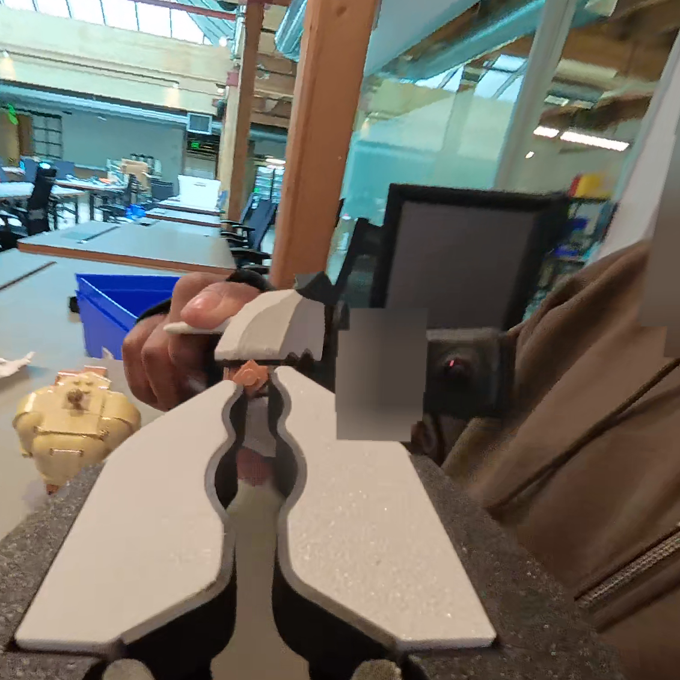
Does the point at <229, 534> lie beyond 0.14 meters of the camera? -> Nope
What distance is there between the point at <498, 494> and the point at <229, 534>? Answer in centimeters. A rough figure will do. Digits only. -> 25
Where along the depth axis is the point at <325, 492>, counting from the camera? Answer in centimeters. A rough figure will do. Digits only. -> 8
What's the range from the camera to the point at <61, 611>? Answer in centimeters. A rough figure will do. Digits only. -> 6
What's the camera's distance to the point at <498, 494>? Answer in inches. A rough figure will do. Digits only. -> 11
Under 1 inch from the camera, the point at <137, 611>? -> Nope
